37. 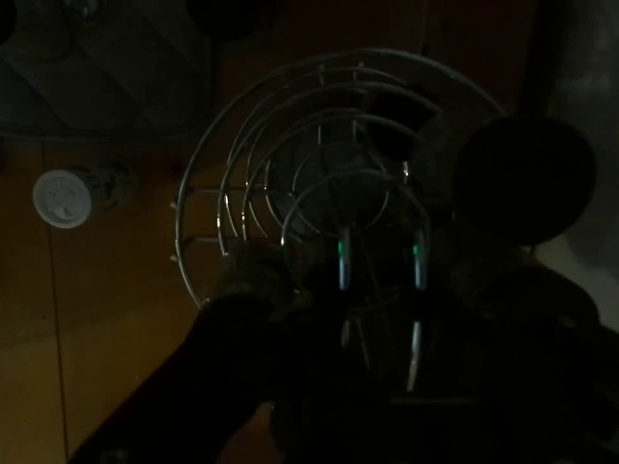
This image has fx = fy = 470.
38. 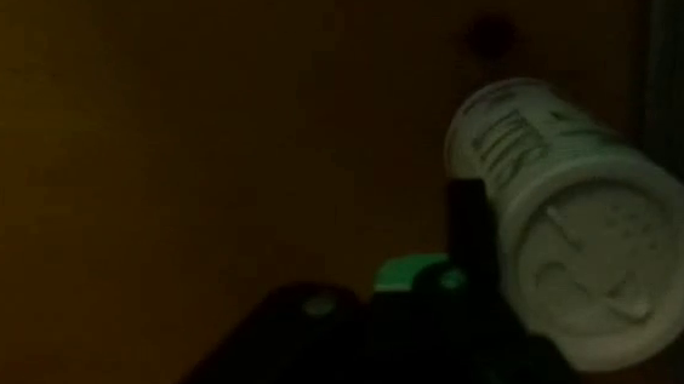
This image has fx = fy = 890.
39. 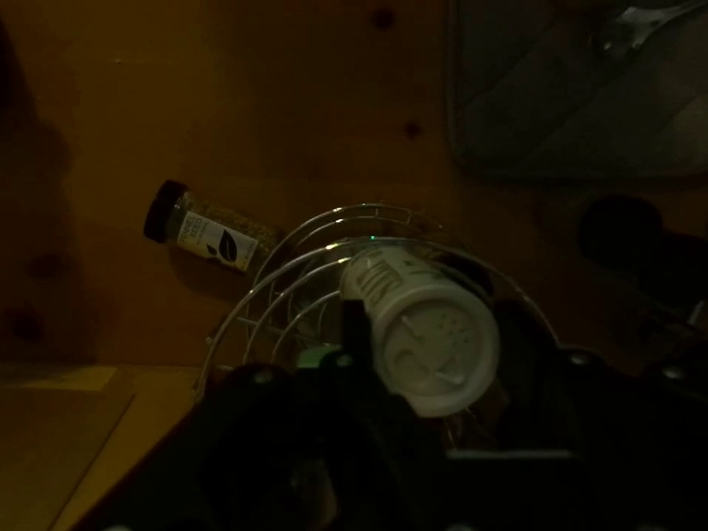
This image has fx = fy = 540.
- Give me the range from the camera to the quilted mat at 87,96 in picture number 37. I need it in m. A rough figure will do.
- 0.38m
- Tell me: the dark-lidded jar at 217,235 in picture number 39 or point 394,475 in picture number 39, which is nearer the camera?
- point 394,475 in picture number 39
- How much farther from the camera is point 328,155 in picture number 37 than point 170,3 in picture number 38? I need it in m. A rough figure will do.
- 0.13m
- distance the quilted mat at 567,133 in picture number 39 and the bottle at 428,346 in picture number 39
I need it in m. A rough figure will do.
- 0.29m
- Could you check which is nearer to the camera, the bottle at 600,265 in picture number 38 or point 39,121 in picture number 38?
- the bottle at 600,265 in picture number 38
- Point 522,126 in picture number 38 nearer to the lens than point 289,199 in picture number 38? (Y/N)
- Y
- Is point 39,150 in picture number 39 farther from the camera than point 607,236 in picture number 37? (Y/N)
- Y
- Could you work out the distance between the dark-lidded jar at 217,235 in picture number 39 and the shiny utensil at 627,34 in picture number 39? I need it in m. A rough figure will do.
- 0.30m
